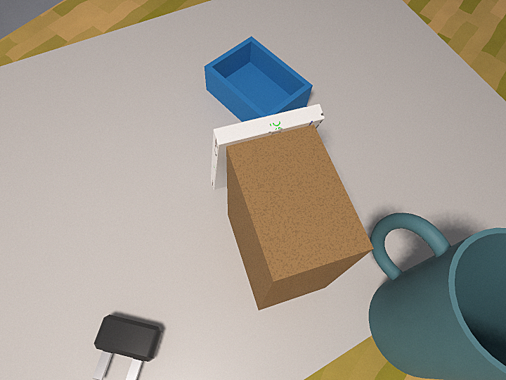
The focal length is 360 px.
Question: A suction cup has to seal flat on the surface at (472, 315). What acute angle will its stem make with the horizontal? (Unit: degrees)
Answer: 0

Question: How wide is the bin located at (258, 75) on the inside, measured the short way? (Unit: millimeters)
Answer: 51

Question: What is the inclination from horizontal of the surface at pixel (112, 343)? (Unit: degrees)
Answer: 1

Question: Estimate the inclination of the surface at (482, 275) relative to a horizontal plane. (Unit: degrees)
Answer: 90

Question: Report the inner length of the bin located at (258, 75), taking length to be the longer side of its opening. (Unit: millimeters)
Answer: 73

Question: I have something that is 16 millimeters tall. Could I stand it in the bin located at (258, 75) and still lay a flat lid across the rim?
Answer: yes

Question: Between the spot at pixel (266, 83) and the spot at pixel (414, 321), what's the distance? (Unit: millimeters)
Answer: 256

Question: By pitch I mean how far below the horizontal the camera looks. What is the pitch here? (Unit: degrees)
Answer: 64

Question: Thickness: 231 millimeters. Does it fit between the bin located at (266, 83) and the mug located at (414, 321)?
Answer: no

